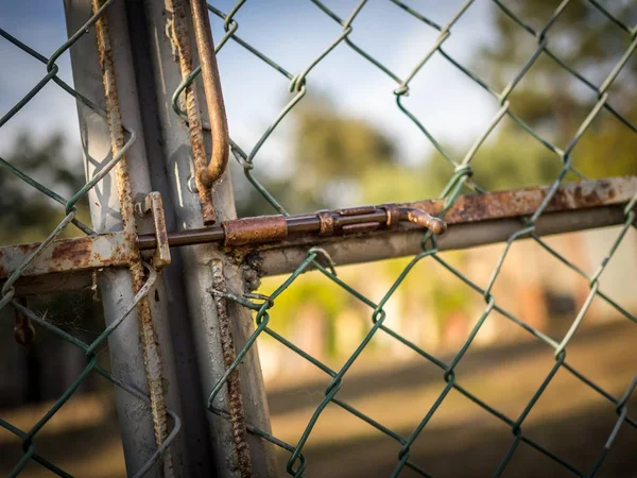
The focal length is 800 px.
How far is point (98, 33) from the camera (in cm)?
47.4
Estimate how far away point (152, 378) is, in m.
0.46
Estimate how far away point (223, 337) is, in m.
0.48
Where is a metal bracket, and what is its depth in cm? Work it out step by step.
Position in the image: (158, 226)
Edges: (150, 192), (164, 267)
Span in the image = √((164 - 150)² + (267 - 192)²) = 76 px
Actual span ≈ 4.3 cm
Depth = focal length · actual span / span in the image = 800 · 4.3 / 76 = 45.3 cm
